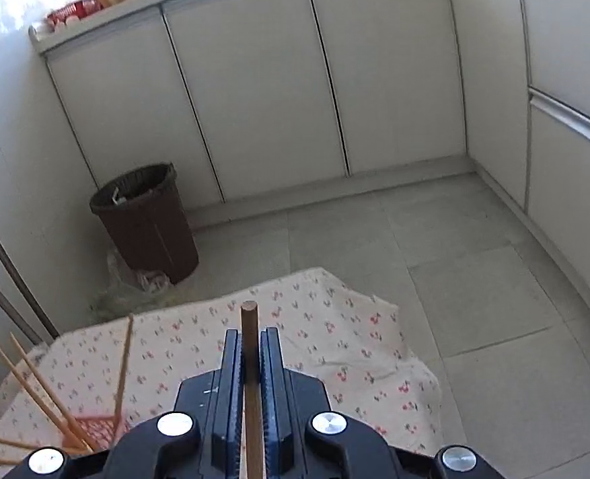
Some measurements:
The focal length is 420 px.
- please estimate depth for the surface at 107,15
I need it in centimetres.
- 96.0 cm
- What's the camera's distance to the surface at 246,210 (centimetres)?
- 135.9 cm
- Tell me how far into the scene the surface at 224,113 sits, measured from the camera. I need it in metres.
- 1.164 m
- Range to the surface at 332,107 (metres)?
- 1.172 m
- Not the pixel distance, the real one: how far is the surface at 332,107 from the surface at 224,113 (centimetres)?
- 31.6 cm
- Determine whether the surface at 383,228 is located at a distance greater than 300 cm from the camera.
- no
